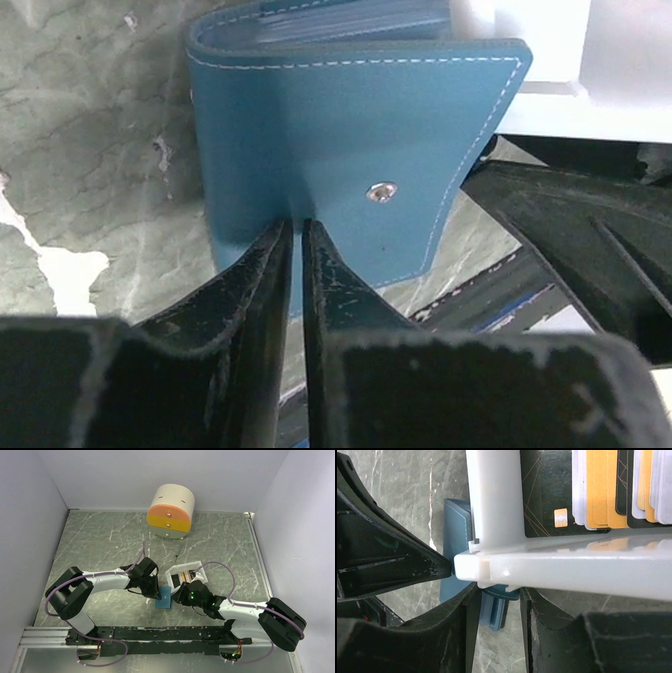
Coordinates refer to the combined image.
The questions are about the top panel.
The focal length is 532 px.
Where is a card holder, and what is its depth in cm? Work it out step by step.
Pixel: (346, 142)
Edge pixels: (201, 151), (503, 113)
Span in pixels = √((503 − 201)² + (151 − 113)²) = 304 px
True span ≈ 7.4 cm
Distance from the camera = focal length × true span ÷ span in pixels = 532 × 7.4 ÷ 304 = 13.0 cm
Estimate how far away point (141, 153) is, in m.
0.129
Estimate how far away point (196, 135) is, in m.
0.134
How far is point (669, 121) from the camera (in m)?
0.127
